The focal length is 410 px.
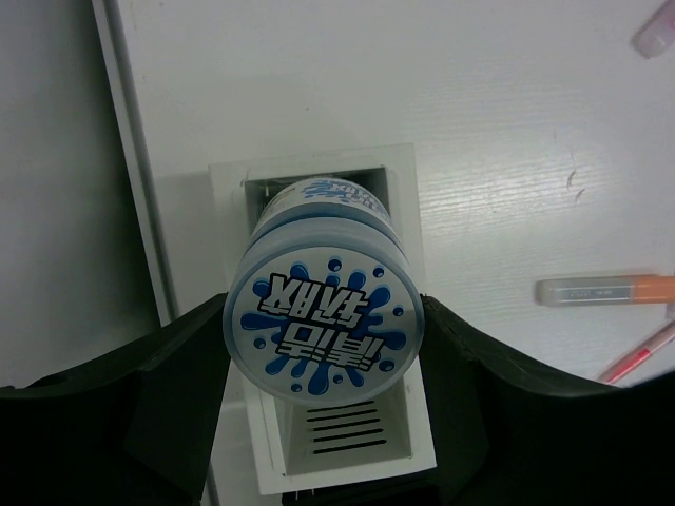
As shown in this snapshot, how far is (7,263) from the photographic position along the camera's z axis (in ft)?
0.957

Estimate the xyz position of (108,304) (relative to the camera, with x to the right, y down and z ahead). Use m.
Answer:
(-0.220, 0.048, 0.387)

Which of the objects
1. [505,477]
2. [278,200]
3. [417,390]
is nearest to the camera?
[505,477]

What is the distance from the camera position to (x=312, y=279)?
0.123m

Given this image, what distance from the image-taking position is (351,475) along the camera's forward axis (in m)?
0.235

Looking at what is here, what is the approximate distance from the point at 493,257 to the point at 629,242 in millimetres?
125

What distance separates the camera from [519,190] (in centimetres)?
35.1

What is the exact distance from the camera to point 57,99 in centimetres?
36.4

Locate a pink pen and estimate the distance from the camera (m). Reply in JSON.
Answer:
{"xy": [639, 353], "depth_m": 0.377}

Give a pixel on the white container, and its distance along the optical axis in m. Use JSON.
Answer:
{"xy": [224, 200], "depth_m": 0.213}

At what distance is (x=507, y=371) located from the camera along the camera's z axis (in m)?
0.078

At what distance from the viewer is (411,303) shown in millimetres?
126

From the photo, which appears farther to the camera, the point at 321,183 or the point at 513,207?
the point at 513,207

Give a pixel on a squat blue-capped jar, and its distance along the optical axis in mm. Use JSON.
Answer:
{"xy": [322, 317], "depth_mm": 128}

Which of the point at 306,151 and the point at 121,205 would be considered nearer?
the point at 306,151

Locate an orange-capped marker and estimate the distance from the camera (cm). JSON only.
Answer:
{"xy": [603, 290], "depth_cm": 36.1}

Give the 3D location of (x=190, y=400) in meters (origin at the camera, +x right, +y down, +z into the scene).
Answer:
(-0.038, 0.037, 0.103)

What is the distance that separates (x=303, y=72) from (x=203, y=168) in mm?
111

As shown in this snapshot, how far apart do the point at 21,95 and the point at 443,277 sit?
14.68 inches

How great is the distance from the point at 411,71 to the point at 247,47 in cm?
13.2

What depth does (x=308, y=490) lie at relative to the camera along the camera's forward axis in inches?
9.44
